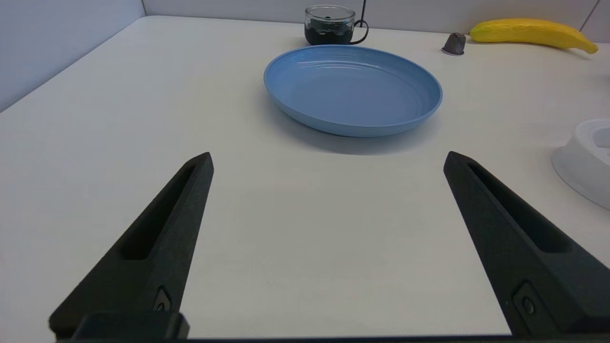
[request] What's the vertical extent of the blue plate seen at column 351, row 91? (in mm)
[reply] 29 millimeters
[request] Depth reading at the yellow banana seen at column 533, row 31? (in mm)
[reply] 534 millimeters
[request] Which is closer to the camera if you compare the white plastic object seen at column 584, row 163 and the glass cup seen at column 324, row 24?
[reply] The white plastic object
